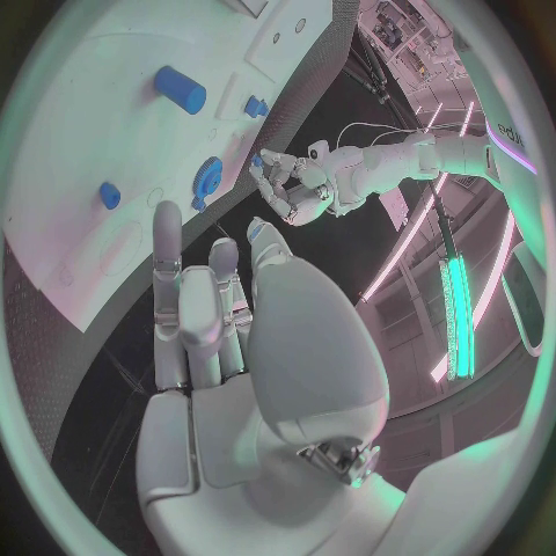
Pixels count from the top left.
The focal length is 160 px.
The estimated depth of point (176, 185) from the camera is 0.174 m.
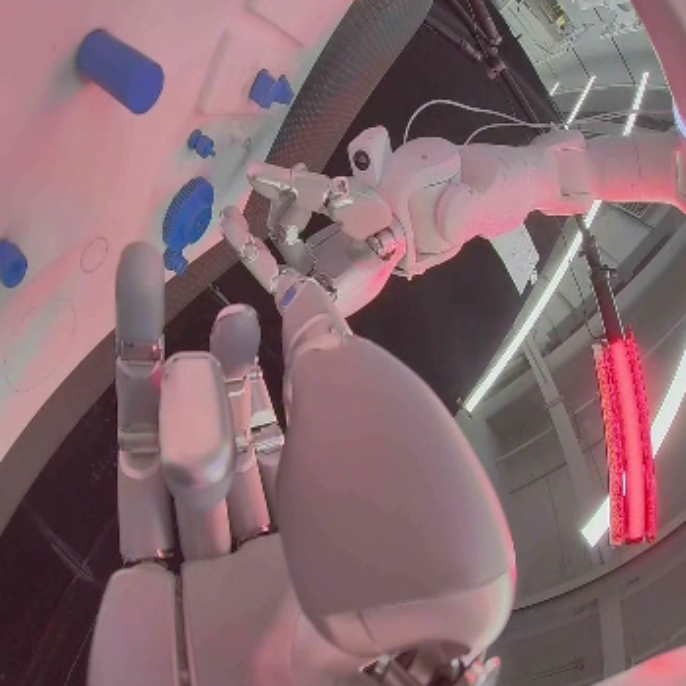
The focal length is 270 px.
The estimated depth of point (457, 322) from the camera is 1.065 m.
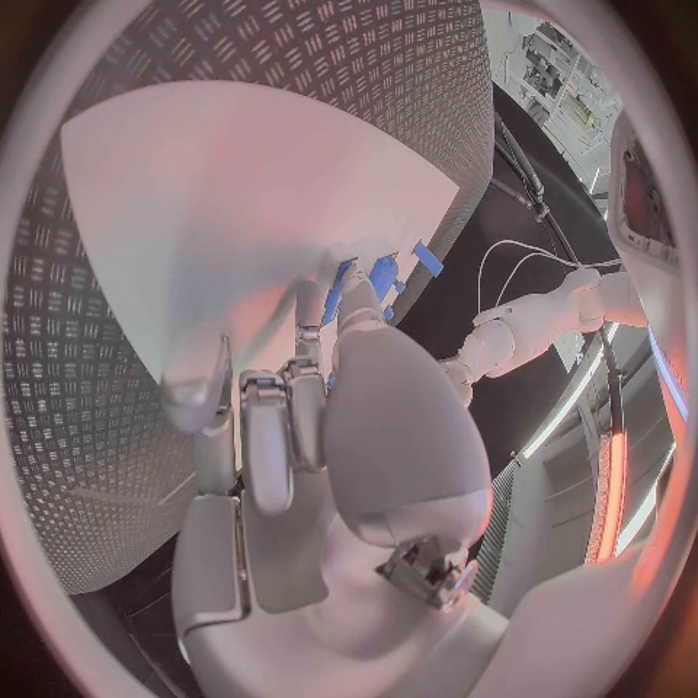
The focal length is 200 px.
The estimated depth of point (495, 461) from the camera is 0.870 m.
